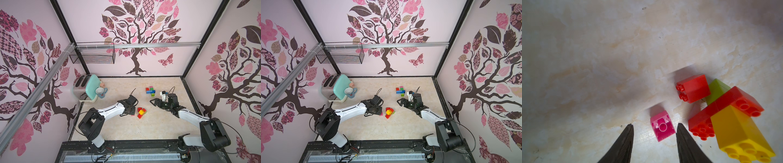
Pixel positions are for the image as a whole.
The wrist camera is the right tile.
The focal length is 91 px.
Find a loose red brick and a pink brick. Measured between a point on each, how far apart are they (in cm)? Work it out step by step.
Loose red brick: pixel (693, 88), depth ~ 14.4 cm
Pink brick: pixel (662, 128), depth ~ 15.1 cm
Gap across the image ~ 7.9 cm
Depth gap = 15.1 - 14.4 = 0.7 cm
Straight-line distance = sqrt(gap across the image**2 + depth gap**2) = sqrt(7.9**2 + 0.7**2) = 7.9 cm
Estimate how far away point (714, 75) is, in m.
0.18
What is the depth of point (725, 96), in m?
0.12
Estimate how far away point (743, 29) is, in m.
0.19
